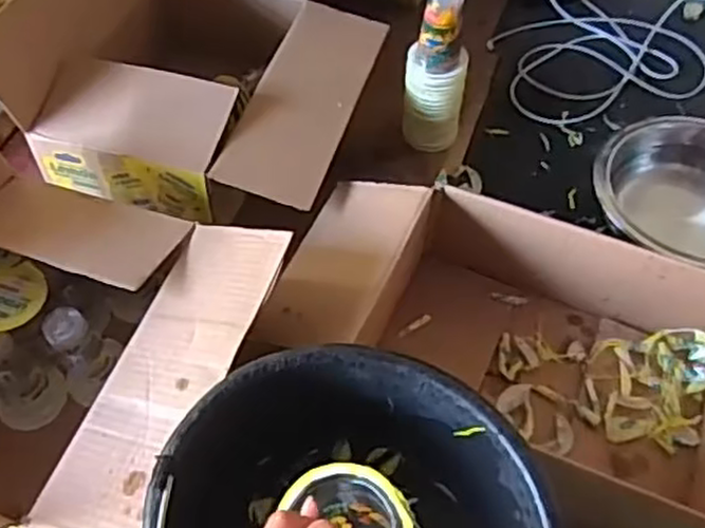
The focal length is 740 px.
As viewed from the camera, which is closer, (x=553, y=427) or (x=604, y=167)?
(x=553, y=427)

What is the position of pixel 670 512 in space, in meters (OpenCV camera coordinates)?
(0.252, 0.198, 0.636)

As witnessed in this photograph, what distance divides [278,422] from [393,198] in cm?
28.0

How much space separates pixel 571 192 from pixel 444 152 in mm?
170

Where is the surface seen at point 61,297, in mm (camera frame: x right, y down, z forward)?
(-314, 35, 777)

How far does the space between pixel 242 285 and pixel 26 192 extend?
299 mm

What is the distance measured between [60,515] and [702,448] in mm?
608

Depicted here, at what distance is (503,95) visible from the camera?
106.6 cm

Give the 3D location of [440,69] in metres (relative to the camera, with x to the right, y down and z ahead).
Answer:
(0.104, -0.238, 0.907)

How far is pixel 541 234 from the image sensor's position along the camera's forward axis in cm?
81.7

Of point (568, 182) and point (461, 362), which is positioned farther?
point (568, 182)

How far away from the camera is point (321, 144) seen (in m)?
0.866

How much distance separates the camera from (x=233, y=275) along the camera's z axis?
70.5cm

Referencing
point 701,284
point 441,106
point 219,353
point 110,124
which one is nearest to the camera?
point 219,353

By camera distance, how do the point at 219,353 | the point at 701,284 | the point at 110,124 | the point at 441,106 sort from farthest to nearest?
the point at 441,106 → the point at 110,124 → the point at 701,284 → the point at 219,353

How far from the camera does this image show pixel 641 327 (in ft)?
2.799

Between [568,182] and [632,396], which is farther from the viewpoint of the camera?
[568,182]

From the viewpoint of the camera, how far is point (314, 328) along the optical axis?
2.400ft

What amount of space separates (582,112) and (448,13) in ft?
1.013

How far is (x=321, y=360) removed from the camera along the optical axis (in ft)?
1.919

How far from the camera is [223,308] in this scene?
26.81 inches

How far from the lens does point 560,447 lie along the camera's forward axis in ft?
2.545

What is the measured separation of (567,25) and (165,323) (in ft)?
2.626
